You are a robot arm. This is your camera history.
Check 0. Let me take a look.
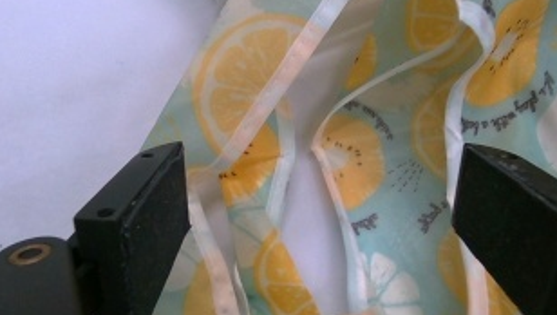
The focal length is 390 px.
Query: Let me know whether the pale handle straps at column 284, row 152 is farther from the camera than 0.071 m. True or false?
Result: true
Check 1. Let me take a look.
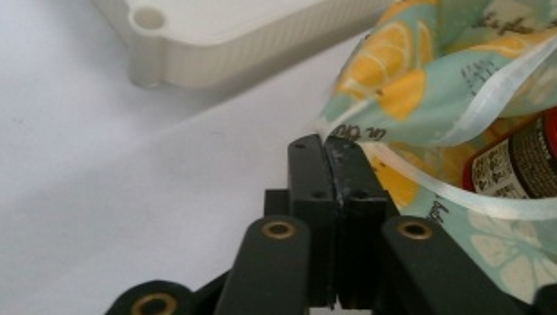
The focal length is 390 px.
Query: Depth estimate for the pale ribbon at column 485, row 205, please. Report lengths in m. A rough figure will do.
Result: 0.18 m
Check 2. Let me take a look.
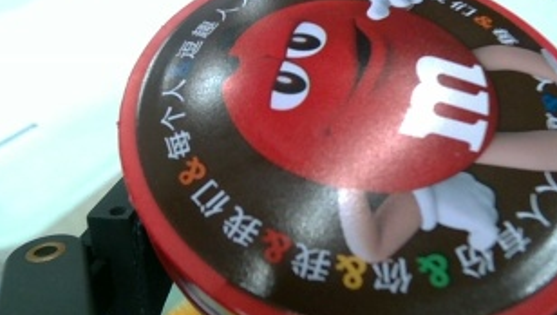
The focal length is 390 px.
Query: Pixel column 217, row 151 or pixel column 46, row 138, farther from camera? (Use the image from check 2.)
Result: pixel column 46, row 138
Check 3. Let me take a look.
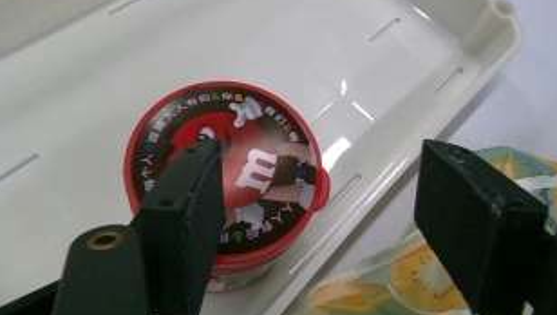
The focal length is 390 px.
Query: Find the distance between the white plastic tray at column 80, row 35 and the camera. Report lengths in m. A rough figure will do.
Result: 0.23 m
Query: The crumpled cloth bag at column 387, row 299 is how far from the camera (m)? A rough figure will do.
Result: 0.16 m
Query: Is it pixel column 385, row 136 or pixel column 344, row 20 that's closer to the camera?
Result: pixel column 385, row 136
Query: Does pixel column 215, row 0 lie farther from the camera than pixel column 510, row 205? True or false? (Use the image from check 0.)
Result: true
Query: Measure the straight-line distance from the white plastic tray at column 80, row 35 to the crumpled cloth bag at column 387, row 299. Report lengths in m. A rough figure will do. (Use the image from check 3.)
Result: 0.22 m
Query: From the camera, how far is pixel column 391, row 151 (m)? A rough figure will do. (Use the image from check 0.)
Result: 0.19 m
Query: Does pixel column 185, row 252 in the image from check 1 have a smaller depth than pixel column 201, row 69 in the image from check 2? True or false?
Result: false
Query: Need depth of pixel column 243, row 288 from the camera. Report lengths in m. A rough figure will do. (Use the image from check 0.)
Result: 0.14 m
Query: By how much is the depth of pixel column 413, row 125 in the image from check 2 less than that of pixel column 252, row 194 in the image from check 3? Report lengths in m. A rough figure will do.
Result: 0.05 m
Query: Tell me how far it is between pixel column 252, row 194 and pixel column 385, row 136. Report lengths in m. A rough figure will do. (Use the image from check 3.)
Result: 0.13 m
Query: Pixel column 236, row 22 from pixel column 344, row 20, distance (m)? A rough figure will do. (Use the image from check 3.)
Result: 0.07 m
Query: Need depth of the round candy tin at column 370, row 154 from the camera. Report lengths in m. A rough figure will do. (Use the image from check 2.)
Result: 0.07 m
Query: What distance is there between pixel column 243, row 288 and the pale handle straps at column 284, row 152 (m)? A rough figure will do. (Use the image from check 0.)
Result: 0.06 m
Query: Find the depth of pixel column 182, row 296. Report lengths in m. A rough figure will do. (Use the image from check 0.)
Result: 0.13 m
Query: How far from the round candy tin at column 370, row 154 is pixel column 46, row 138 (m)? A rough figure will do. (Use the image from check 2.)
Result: 0.20 m
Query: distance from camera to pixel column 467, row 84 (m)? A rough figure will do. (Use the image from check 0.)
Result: 0.19 m
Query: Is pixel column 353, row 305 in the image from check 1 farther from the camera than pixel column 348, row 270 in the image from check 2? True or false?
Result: true
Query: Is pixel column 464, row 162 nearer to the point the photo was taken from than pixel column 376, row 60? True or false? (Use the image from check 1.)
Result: false
